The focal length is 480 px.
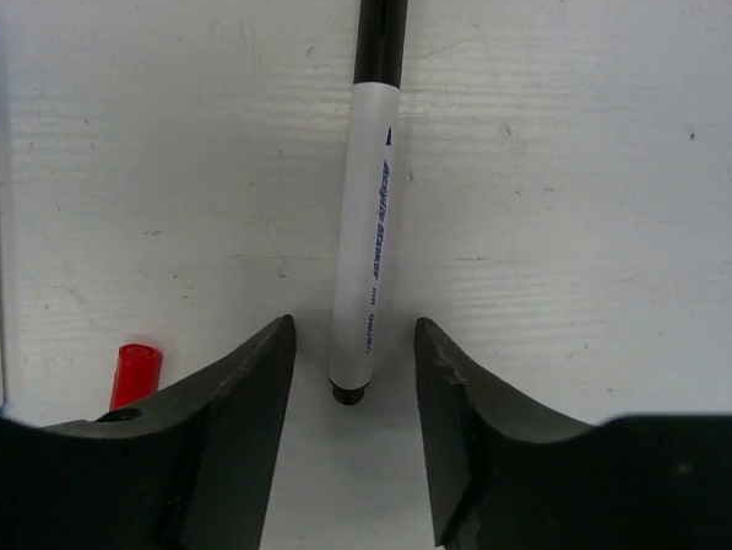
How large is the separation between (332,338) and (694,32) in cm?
13.4

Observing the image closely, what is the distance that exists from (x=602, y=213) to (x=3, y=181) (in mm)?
177

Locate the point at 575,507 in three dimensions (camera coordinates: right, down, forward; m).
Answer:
(0.019, 0.021, 0.043)

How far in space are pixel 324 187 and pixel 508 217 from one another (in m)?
0.055

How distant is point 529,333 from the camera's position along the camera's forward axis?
5.94 inches

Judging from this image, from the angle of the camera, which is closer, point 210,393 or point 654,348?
point 210,393

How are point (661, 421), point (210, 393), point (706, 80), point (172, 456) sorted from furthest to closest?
point (706, 80)
point (210, 393)
point (172, 456)
point (661, 421)

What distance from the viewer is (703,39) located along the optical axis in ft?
0.430

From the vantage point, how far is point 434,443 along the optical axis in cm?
10.9

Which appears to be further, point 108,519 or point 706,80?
point 706,80

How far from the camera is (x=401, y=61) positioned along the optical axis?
0.428 ft

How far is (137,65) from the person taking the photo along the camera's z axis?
134 mm

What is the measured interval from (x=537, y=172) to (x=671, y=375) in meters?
0.081

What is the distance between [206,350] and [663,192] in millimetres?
148

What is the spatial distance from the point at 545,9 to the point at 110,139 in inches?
5.00

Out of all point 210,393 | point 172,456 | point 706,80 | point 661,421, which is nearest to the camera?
point 661,421

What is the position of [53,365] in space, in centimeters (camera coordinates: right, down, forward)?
(-10.0, 2.9, 15.4)

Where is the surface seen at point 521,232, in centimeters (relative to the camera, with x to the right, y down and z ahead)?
(4.7, -1.3, 14.4)

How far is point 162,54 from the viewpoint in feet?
0.436

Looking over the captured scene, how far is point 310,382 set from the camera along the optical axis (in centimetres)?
15.5

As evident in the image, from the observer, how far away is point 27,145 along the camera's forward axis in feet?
0.454

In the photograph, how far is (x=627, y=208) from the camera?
0.142 meters

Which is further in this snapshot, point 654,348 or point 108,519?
point 654,348
